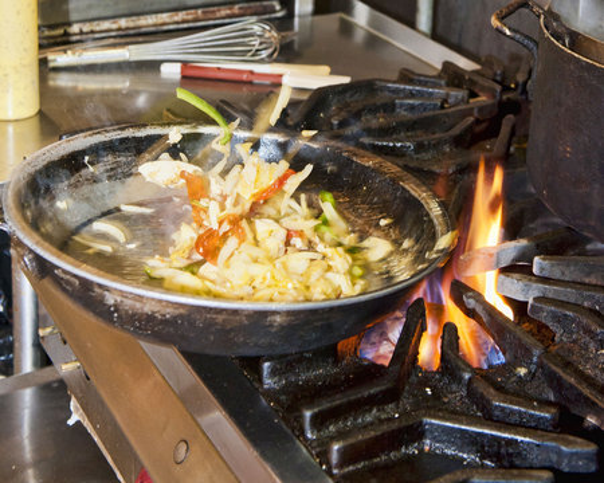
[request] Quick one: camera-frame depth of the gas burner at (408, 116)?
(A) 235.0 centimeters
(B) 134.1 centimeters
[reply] B
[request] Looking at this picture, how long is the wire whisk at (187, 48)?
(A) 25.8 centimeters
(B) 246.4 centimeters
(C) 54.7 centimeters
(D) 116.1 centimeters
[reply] A
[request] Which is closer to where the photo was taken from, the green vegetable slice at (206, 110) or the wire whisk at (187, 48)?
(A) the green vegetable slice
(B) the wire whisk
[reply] A
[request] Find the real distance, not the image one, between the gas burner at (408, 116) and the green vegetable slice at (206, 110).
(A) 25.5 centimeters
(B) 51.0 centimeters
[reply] A
